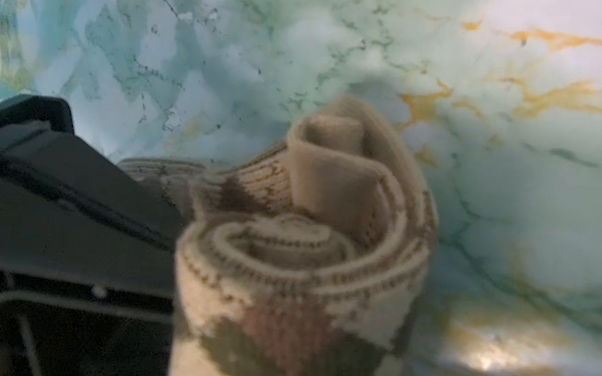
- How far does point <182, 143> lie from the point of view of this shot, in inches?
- 6.6 inches
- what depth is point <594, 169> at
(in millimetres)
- 75 millimetres
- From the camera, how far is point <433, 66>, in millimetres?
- 95 millimetres
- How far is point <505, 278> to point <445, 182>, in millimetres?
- 21 millimetres
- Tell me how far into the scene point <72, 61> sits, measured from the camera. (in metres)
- 0.246 metres
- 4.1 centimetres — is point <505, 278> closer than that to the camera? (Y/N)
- N
